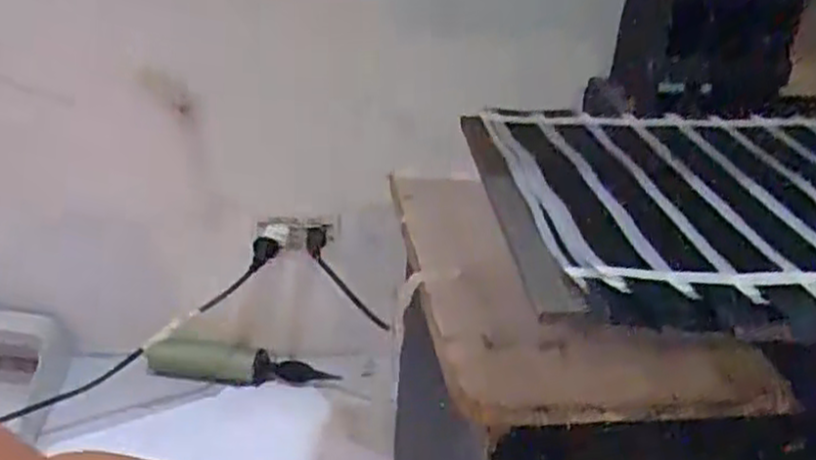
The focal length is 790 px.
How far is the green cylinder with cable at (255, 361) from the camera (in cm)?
114.5
